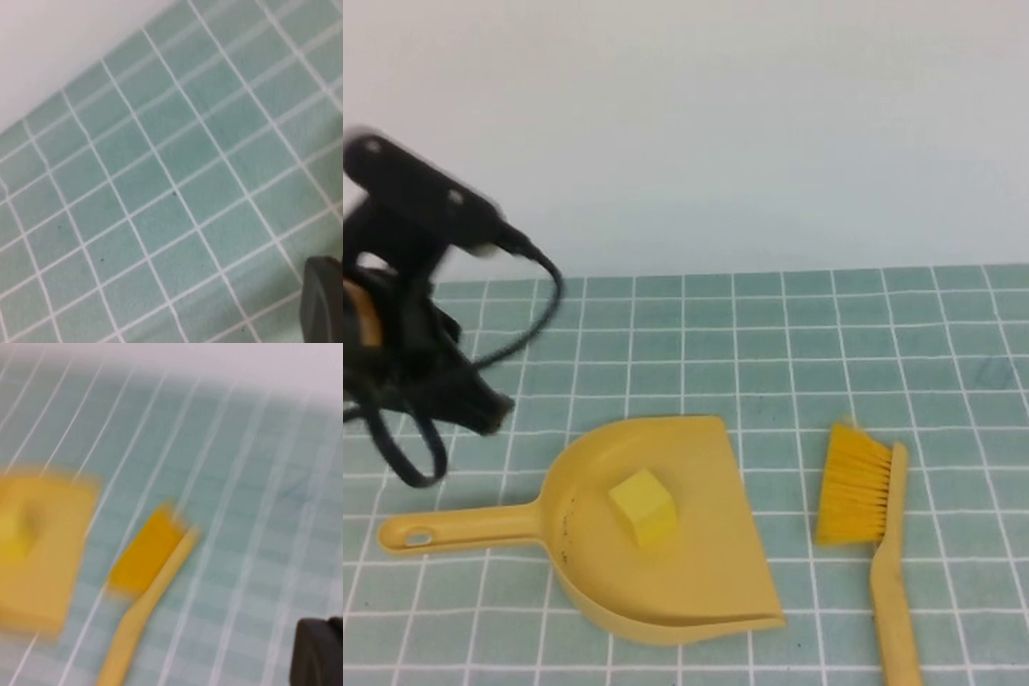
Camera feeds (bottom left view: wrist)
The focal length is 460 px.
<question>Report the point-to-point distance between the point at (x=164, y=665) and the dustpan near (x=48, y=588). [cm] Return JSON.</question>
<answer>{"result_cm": 15.4}</answer>
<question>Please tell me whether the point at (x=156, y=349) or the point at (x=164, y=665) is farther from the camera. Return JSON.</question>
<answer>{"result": "point at (x=156, y=349)"}</answer>
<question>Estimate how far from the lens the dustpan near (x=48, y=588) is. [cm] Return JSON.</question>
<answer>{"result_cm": 50.4}</answer>
